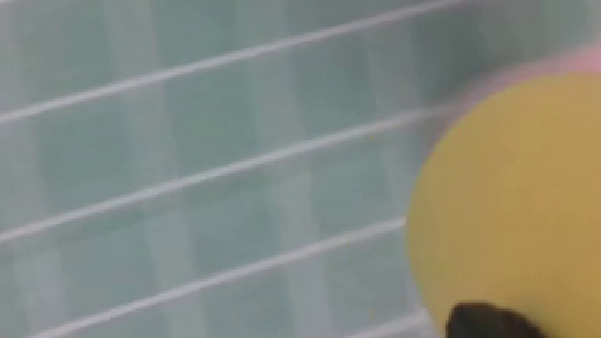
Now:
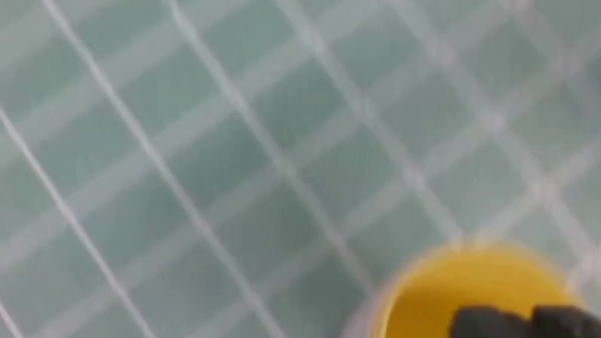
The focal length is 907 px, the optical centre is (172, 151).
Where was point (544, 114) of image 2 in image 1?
out of view
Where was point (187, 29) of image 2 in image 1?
out of view
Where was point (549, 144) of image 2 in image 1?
out of view
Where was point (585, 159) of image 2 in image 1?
out of view
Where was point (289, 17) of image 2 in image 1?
out of view
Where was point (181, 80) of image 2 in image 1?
out of view
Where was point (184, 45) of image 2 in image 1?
out of view
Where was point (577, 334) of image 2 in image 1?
on the gripper
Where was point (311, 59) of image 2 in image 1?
out of view
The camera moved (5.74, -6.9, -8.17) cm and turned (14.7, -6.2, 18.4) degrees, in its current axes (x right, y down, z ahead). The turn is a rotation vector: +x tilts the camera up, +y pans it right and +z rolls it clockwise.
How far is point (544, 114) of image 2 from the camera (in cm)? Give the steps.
Same point in image 1: out of view, so can't triangulate
Depth ≈ 43.7 cm
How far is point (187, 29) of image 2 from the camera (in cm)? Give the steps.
Same point in image 1: out of view, so can't triangulate
Depth ≈ 44.8 cm
